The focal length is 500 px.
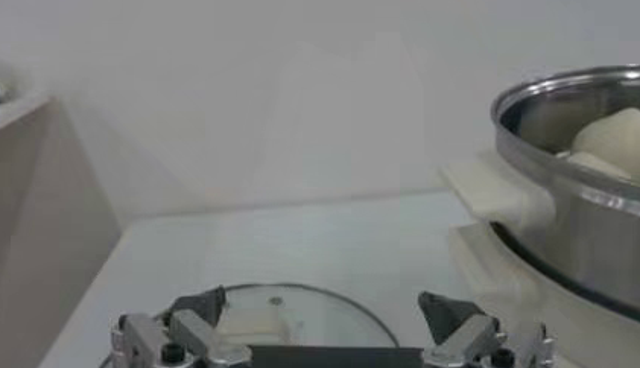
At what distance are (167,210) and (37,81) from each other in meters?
0.248

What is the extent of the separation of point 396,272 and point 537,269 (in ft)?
0.875

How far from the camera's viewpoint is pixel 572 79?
423 mm

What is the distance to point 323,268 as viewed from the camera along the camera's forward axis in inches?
22.96

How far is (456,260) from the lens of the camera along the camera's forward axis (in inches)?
14.13

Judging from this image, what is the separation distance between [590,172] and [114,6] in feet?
1.889

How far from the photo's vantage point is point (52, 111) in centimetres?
67.0

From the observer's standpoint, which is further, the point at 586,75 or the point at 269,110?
the point at 269,110

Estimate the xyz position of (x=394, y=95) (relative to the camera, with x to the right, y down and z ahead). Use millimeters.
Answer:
(99, -119, 671)

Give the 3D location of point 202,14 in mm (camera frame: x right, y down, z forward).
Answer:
(-148, -213, 621)

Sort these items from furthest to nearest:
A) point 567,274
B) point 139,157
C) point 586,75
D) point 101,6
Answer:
point 139,157 > point 101,6 > point 586,75 > point 567,274

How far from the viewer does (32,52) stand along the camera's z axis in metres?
0.636

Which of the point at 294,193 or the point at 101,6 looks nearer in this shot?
the point at 101,6

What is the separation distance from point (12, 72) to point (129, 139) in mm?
171

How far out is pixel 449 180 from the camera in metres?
0.330

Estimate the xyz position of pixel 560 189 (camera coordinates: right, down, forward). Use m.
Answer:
(0.131, 0.003, 0.276)

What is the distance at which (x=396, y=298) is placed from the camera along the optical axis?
20.57 inches

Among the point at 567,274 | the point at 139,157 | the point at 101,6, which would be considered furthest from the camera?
the point at 139,157

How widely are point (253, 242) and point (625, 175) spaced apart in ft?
1.376

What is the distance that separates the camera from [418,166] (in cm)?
71.6

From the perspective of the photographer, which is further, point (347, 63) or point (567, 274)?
point (347, 63)

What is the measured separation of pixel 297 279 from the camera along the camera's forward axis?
0.569m

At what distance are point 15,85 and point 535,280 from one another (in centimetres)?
65.3
